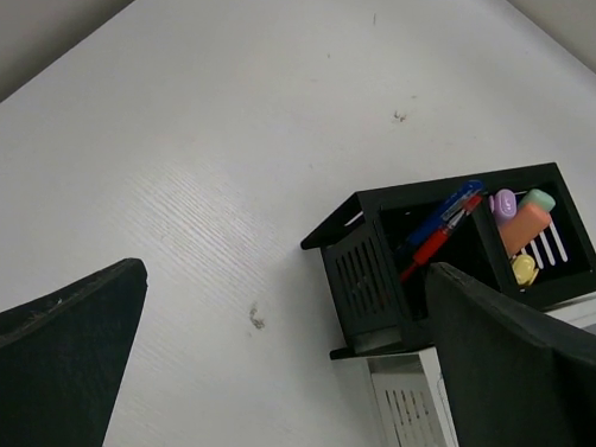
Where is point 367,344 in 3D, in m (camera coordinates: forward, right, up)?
(0.366, 0.055, -0.095)

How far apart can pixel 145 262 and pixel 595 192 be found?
524 millimetres

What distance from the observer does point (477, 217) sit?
12.98 inches

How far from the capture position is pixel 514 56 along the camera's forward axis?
0.596 m

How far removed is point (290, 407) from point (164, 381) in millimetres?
102

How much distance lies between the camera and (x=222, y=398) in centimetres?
36.5

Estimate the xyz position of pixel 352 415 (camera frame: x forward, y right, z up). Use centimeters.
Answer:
(38.9, 4.5, -16.1)

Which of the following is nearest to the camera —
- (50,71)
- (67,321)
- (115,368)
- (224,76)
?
(67,321)

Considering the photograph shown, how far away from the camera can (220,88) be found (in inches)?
17.83

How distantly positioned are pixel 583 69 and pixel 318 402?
0.578 m

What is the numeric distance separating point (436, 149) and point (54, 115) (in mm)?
379

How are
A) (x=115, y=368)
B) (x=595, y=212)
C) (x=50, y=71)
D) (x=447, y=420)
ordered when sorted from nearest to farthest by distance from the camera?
1. (x=115, y=368)
2. (x=447, y=420)
3. (x=50, y=71)
4. (x=595, y=212)

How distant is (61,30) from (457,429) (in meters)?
0.465

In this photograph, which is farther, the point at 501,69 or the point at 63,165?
the point at 501,69

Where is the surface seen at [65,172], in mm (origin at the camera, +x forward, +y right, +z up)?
(385, -194, 43)

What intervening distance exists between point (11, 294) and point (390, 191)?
0.948 feet

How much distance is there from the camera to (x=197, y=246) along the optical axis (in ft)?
1.305

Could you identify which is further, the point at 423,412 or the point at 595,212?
the point at 595,212

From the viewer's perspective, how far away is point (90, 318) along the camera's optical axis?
11.2 cm

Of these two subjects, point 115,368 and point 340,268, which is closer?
point 115,368

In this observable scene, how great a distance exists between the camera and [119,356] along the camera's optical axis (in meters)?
0.130

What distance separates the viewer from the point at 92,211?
1.252 feet

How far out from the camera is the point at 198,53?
459 millimetres
